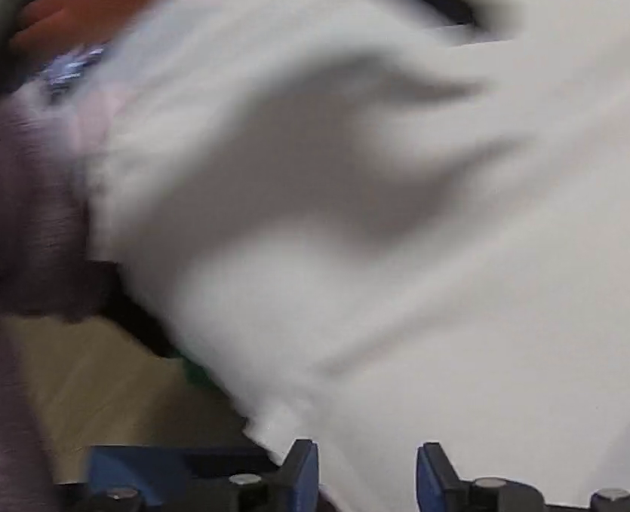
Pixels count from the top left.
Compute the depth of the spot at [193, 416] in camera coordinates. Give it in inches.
36.5 inches
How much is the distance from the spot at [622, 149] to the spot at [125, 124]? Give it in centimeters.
32.0 centimeters
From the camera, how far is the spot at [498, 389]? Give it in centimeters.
20.6 centimeters
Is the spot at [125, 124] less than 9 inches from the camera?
nope
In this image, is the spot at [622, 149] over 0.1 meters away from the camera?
yep
